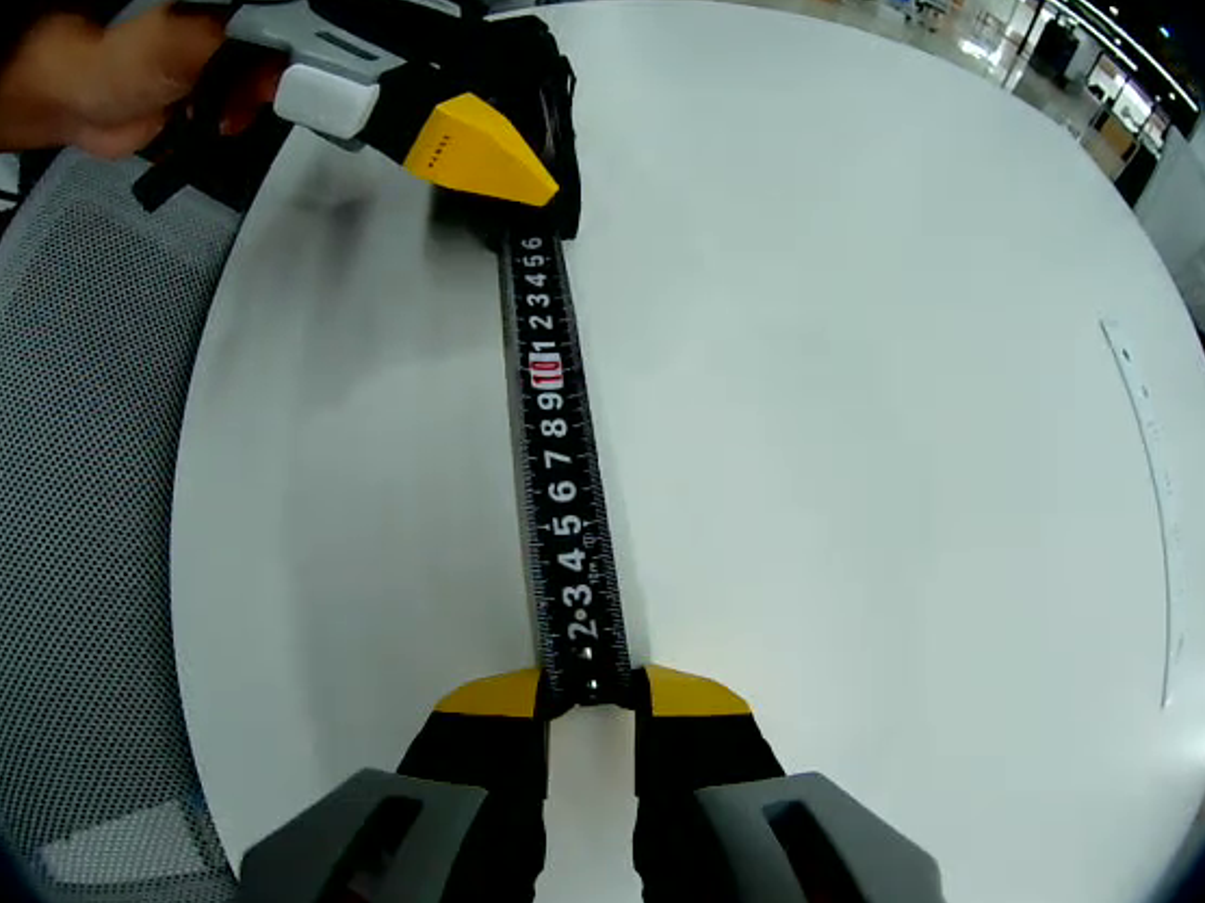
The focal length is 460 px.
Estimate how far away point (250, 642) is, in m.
0.13
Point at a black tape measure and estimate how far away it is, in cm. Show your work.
Position in the image: (568, 544)
Edge pixels: (520, 474), (597, 462)
Span in the image = sqrt((597 - 520)^2 + (474 - 462)^2) = 78 px
True span: about 2.1 cm
Distance = focal length * true span / span in the image = 460 * 2.1 / 78 = 12.4 cm
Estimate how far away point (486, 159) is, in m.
0.12
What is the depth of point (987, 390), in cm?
14.6
